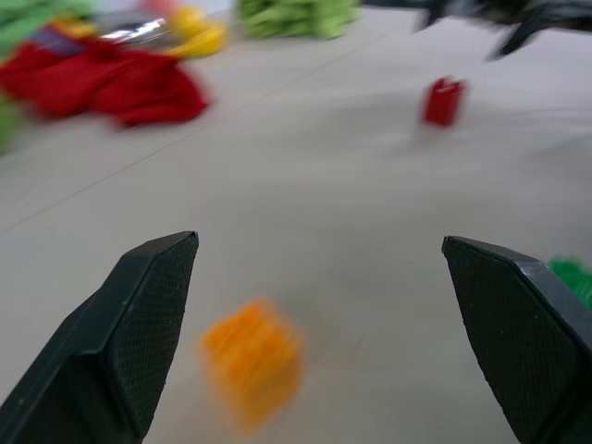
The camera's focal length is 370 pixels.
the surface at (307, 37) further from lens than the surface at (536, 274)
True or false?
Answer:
true
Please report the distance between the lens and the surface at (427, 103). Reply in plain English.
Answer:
In camera coordinates, the surface at (427, 103) has a depth of 36.2 cm.
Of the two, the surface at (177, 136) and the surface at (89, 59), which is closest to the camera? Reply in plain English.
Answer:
Out of the surface at (177, 136) and the surface at (89, 59), closest to the camera is the surface at (177, 136).
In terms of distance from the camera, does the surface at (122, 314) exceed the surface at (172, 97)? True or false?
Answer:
false
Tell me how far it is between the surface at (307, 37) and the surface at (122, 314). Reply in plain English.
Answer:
The surface at (307, 37) and the surface at (122, 314) sit about 68.3 cm from each other.
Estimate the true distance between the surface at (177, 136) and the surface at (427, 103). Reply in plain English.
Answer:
The vector from the surface at (177, 136) to the surface at (427, 103) has a length of 25.3 cm.
